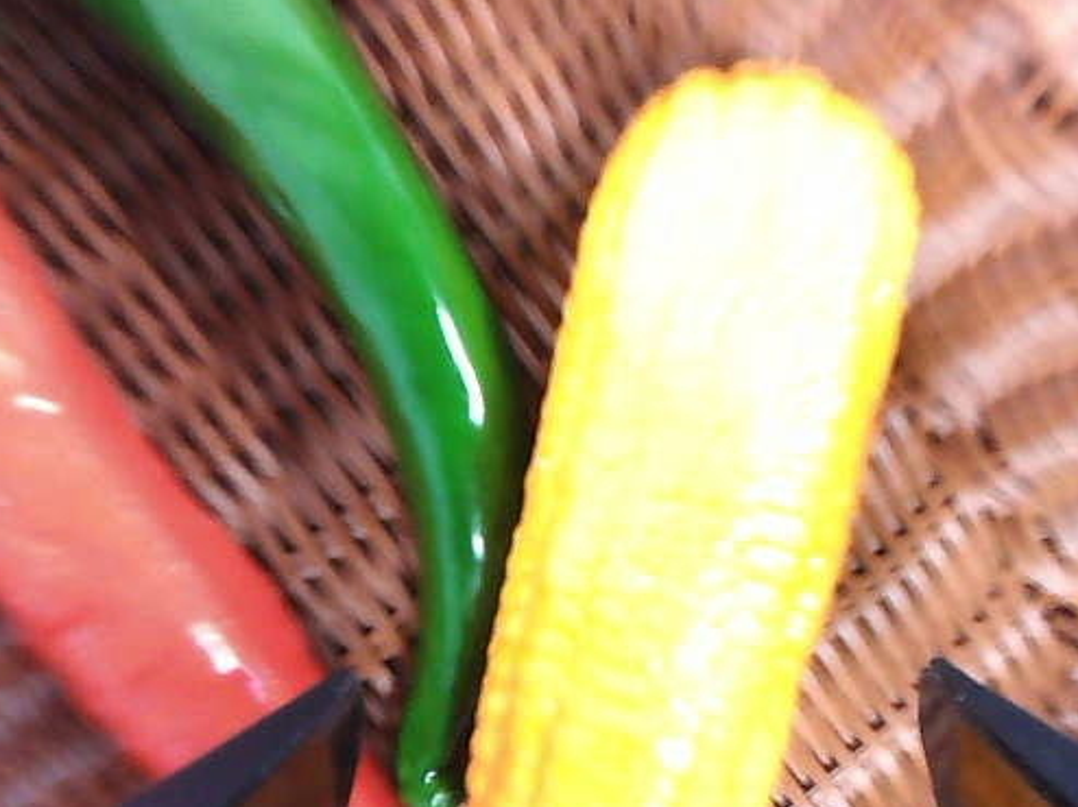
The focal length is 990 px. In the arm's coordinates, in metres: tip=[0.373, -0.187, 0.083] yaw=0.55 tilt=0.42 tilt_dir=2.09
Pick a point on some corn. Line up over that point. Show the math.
Corn: pixel (738, 299)
Where the gripper would land: (652, 691)
Offset right in the image ≈ 0.011 m
Offset up in the image ≈ 0.048 m
Image right, in the arm's axes = (cos(yaw), sin(yaw)) = (cos(0.55), sin(0.55)) = (0.853, 0.523)
Image up, in the arm's axes = (-sin(yaw), cos(yaw)) = (-0.523, 0.853)
Move = offset right × image right + offset up × image up = 0.011 × (0.853, 0.523) + 0.048 × (-0.523, 0.853) = (-0.016, 0.047) m
New position = tip + move = (0.373, -0.187) + (-0.016, 0.047) = (0.357, -0.140) m
Length of the move = √((-0.016)² + 0.047²) = 0.050 m
Lined up before the move (within 0.02 m)? 0.050 ≥ 0.02, so no
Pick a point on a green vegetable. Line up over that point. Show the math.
Green vegetable: pixel (228, 16)
Where the gripper would land: (652, 691)
Offset right in the image ≈ -0.058 m
Offset up in the image ≈ 0.091 m
Image right, in the arm's axes = (cos(yaw), sin(yaw)) = (cos(0.55), sin(0.55)) = (0.853, 0.523)
Image up, in the arm's axes = (-sin(yaw), cos(yaw)) = (-0.523, 0.853)
Move = offset right × image right + offset up × image up = -0.058 × (0.853, 0.523) + 0.091 × (-0.523, 0.853) = (-0.097, 0.047) m
New position = tip + move = (0.373, -0.187) + (-0.097, 0.047) = (0.276, -0.140) m
Length of the move = √((-0.097)² + 0.047²) = 0.108 m
Lined up before the move (within 0.02 m)? 0.108 ≥ 0.02, so no
